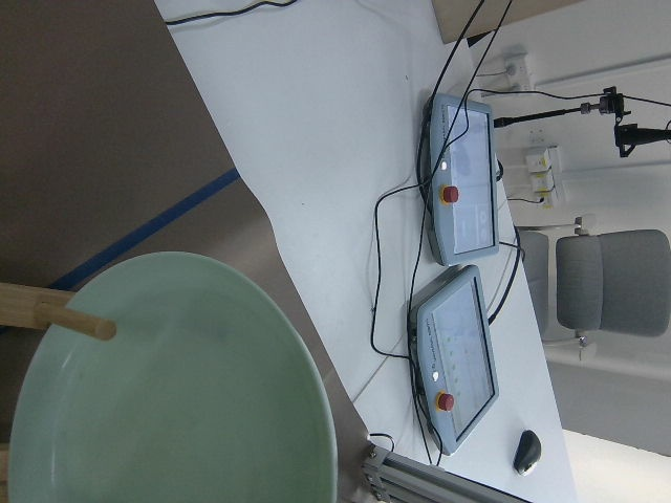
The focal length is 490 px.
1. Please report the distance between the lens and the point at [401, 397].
82.4 centimetres.
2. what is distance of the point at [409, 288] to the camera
83.6 centimetres.
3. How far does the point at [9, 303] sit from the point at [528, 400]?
124.2 centimetres.
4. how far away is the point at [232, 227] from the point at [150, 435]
23.2 centimetres.
